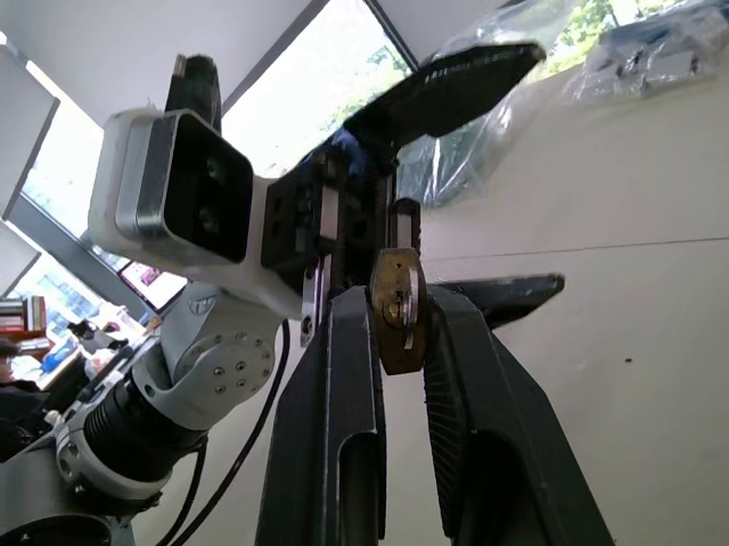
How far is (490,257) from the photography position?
15.54 inches

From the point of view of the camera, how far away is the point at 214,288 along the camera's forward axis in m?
0.206

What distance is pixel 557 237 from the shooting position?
349 millimetres

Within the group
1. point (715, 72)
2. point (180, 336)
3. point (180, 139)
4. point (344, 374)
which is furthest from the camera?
point (715, 72)

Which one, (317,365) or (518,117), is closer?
(317,365)

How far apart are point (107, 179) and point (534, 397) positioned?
0.121 metres

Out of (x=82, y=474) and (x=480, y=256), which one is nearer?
(x=82, y=474)

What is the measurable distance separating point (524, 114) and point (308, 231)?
0.483 meters

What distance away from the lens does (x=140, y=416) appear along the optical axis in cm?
22.3

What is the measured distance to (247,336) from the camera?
21.9cm

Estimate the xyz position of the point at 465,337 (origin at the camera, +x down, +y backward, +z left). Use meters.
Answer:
(0.010, -0.073, -0.018)

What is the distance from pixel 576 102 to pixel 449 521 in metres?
0.498

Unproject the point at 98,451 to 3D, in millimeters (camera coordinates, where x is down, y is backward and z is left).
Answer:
(90, -224, 130)

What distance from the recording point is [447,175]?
525mm

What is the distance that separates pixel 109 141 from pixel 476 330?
0.116 metres

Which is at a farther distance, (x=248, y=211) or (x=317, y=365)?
(x=248, y=211)

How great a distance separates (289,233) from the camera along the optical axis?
15.3 centimetres

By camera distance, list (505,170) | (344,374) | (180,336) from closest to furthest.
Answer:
(344,374) < (180,336) < (505,170)

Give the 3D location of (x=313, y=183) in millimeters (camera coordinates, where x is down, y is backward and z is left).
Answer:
(-31, -153, 15)

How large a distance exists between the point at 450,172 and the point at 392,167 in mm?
375

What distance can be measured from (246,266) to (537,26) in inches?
21.02

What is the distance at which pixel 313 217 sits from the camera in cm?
15.0

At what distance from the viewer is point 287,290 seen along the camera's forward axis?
17.2 cm
